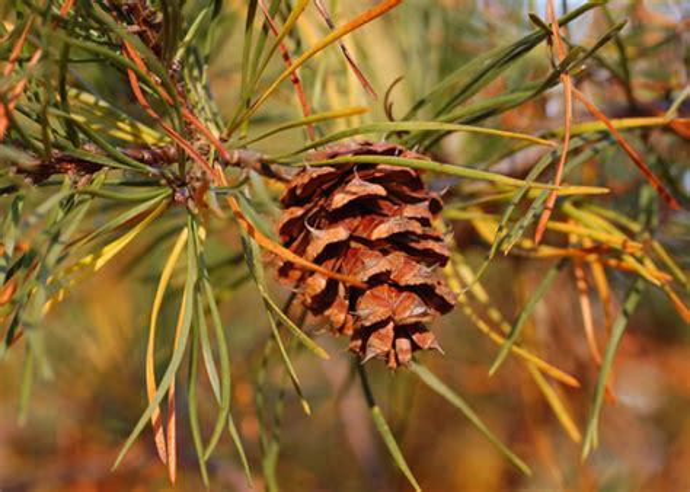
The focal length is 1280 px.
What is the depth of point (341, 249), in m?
0.271
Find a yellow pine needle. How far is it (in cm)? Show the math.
Pixel: (152, 341)
Edge pixels: (160, 457), (184, 230)
Size in pixels = sqrt((184 - 160)^2 + (457 - 230)^2) = 228 px
Physical size: about 4.6 cm
Depth = focal length * physical size / size in pixels = 1280 * 4.6 / 228 = 25.8 cm
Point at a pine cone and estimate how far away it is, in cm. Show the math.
Pixel: (369, 249)
Edge pixels: (331, 147), (406, 363)
Size in pixels = sqrt((406 - 331)^2 + (363 - 147)^2) = 229 px
Physical size: about 4.8 cm
Depth = focal length * physical size / size in pixels = 1280 * 4.8 / 229 = 26.8 cm
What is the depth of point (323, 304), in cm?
27.1
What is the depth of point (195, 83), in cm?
30.0
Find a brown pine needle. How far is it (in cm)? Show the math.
Pixel: (629, 150)
Edge pixels: (574, 88), (679, 208)
Size in pixels = sqrt((679 - 574)^2 + (208 - 88)^2) = 159 px
Physical size: about 3.8 cm
Depth = focal length * physical size / size in pixels = 1280 * 3.8 / 159 = 30.6 cm
